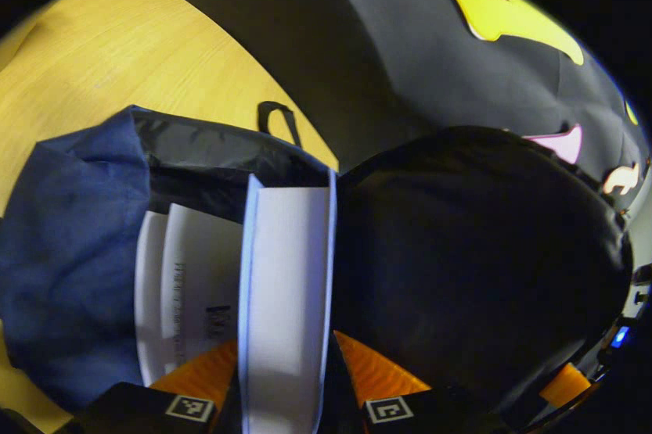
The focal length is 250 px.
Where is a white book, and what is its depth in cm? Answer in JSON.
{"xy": [286, 266], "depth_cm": 10.1}
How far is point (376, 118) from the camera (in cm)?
39.7
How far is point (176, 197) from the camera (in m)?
0.170
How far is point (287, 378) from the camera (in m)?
0.091
